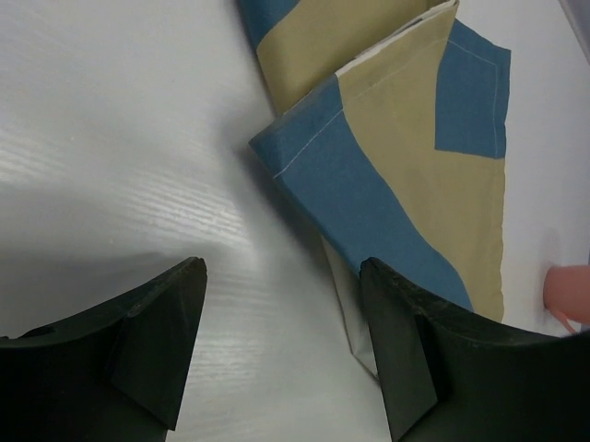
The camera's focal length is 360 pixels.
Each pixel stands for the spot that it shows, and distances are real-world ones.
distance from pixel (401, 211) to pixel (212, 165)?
roughly 11.6 cm
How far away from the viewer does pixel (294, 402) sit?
20.6 cm.
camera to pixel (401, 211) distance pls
Estimated at 21.9 cm.
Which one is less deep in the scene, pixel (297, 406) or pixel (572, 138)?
Pixel (297, 406) is closer.
